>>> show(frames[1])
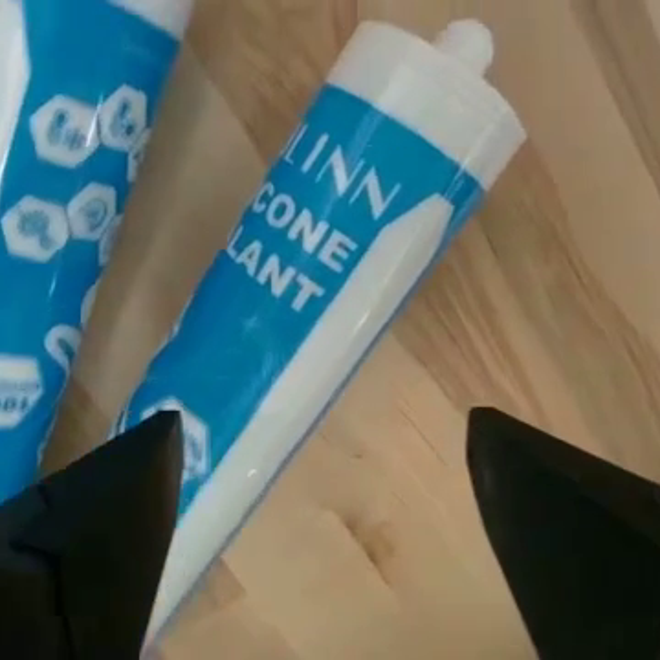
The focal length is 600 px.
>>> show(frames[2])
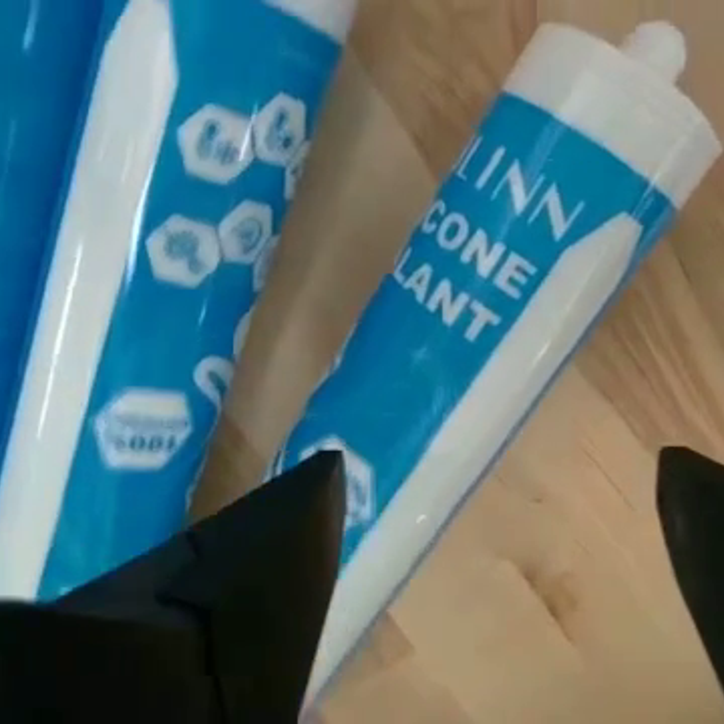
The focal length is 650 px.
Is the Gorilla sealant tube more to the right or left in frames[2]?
left
